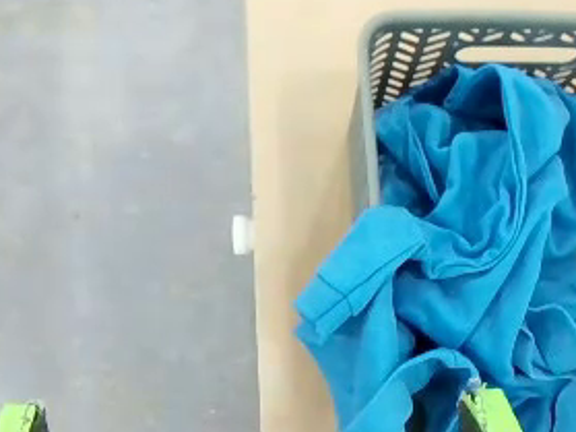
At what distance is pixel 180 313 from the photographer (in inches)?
52.56

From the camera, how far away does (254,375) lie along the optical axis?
4.312 ft

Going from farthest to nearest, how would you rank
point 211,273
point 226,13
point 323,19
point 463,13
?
1. point 226,13
2. point 211,273
3. point 323,19
4. point 463,13

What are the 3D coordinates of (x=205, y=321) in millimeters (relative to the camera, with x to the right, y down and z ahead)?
(-149, 190, 1333)

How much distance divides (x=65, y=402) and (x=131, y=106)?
0.574 meters

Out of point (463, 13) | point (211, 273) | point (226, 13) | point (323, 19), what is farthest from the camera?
point (226, 13)

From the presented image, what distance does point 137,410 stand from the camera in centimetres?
129.6

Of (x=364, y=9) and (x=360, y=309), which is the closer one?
(x=360, y=309)

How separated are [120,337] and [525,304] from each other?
41.31 inches

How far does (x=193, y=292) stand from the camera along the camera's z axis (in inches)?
52.90

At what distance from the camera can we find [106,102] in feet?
4.660

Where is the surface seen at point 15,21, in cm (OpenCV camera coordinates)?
(-57.1, -40.4, 145.7)

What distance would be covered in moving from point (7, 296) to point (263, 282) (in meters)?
0.984

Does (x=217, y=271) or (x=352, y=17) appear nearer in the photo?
(x=352, y=17)

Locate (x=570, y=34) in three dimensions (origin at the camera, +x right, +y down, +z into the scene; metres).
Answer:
(0.173, -0.111, 0.426)

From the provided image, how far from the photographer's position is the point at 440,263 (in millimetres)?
386

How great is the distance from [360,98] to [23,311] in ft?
3.594

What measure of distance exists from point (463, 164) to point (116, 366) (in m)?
1.030

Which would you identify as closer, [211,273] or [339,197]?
[339,197]

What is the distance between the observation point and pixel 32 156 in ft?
4.574

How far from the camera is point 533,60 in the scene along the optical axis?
46.0 centimetres

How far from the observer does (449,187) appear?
41.3 centimetres
